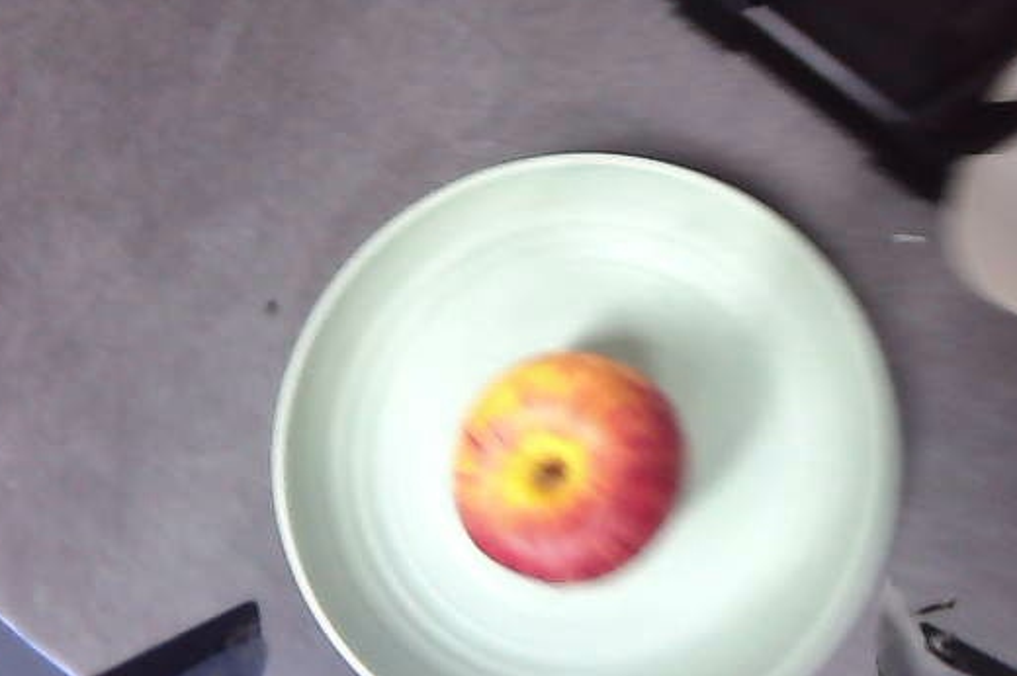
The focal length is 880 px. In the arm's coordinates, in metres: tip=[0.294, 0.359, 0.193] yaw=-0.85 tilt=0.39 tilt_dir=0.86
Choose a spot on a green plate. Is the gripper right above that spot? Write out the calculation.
Green plate: pixel (390, 325)
Going straight down, the gripper lands at: (600, 556)
Offset right in the image ≈ -0.073 m
Offset up in the image ≈ 0.072 m
Image right, in the arm's axes = (cos(yaw), sin(yaw)) = (cos(-0.85), sin(-0.85)) = (0.660, -0.751)
Image up, in the arm's axes = (-sin(yaw), cos(yaw)) = (0.751, 0.660)
Move = offset right × image right + offset up × image up = -0.073 × (0.660, -0.751) + 0.072 × (0.751, 0.660) = (0.006, 0.102) m
New position = tip + move = (0.294, 0.359) + (0.006, 0.102) = (0.300, 0.461) m
Distance to move = √(0.006² + 0.102²) = 0.102 m
Lined up (within 0.02 m)? 0.102 ≥ 0.02, so no
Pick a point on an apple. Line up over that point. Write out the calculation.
Apple: pixel (568, 467)
Going straight down, the gripper lands at: (600, 556)
Offset right in the image ≈ -0.009 m
Offset up in the image ≈ 0.025 m
Image right, in the arm's axes = (cos(yaw), sin(yaw)) = (cos(-0.85), sin(-0.85)) = (0.660, -0.751)
Image up, in the arm's axes = (-sin(yaw), cos(yaw)) = (0.751, 0.660)
Move = offset right × image right + offset up × image up = -0.009 × (0.660, -0.751) + 0.025 × (0.751, 0.660) = (0.013, 0.023) m
New position = tip + move = (0.294, 0.359) + (0.013, 0.023) = (0.307, 0.382) m
Distance to move = √(0.013² + 0.023²) = 0.026 m
Lined up already (within 0.02 m)? 0.026 ≥ 0.02, so no
